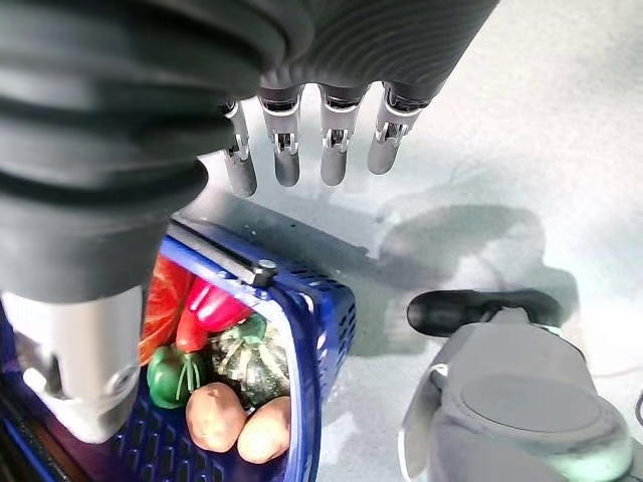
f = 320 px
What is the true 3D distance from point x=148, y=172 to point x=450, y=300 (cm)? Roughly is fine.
Approximately 55 centimeters.
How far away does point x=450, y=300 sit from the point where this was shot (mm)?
Approximately 523 millimeters.
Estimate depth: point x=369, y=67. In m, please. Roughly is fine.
Approximately 0.09 meters.
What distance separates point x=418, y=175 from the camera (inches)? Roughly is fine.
Approximately 22 inches.
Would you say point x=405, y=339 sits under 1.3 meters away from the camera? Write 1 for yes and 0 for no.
1
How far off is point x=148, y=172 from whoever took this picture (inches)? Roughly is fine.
Approximately 2 inches.
